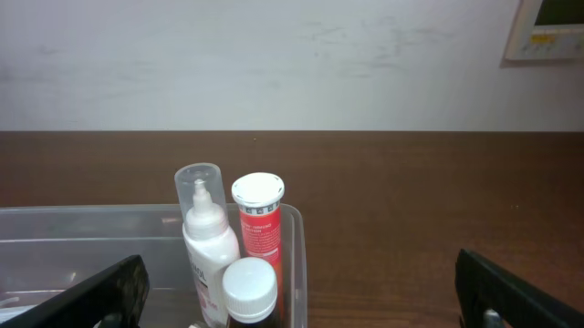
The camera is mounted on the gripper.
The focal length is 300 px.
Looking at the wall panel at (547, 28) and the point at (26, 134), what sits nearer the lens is the wall panel at (547, 28).
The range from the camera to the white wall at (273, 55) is 0.574 meters.
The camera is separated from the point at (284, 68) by 0.587 meters.
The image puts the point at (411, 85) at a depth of 0.587 meters.
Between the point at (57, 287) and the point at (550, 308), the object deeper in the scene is the point at (57, 287).
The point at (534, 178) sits 0.453 meters from the camera.
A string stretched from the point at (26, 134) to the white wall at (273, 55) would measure 0.599 meters.
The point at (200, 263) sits 0.205 meters from the camera.
